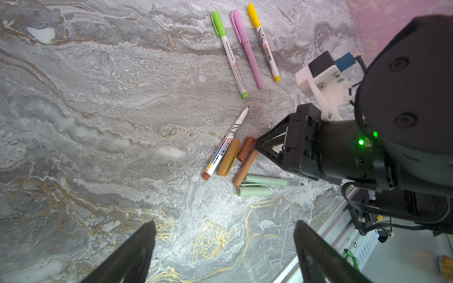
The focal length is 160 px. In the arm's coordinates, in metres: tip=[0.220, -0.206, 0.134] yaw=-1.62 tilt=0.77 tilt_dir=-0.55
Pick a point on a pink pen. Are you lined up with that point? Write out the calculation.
Pink pen: at (236, 20)
Spot straight below the gripper: (181, 199)
Offset right in the picture ≈ 0.078 m
Offset up in the picture ≈ 0.277 m
Picture right, in the arm's axes = (cos(yaw), sin(yaw)) = (cos(-1.62), sin(-1.62)) = (-0.049, -0.999)
Picture up, in the arm's axes = (-sin(yaw), cos(yaw)) = (0.999, -0.049)
Move = offset right * picture right + offset up * picture up = 0.078 * (-0.049, -0.999) + 0.277 * (0.999, -0.049) = (0.273, -0.091) m
Goal = tip + move = (0.220, -0.206) + (0.273, -0.091) = (0.493, -0.297) m
Distance to move = sqrt(0.273^2 + (-0.091)^2) = 0.288 m
Lined up (within 0.02 m)? 0.288 >= 0.02, so no
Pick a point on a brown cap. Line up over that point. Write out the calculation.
Brown cap: at (247, 145)
Spot straight below the gripper: (181, 199)
Offset right in the picture ≈ 0.096 m
Offset up in the picture ≈ 0.070 m
Picture right, in the arm's axes = (cos(yaw), sin(yaw)) = (cos(-1.62), sin(-1.62)) = (-0.049, -0.999)
Picture up, in the arm's axes = (-sin(yaw), cos(yaw)) = (0.999, -0.049)
Move = offset right * picture right + offset up * picture up = 0.096 * (-0.049, -0.999) + 0.070 * (0.999, -0.049) = (0.065, -0.099) m
Goal = tip + move = (0.220, -0.206) + (0.065, -0.099) = (0.285, -0.305) m
Distance to move = sqrt(0.065^2 + (-0.099)^2) = 0.118 m
Lined up before moving (within 0.02 m)? 0.118 >= 0.02, so no
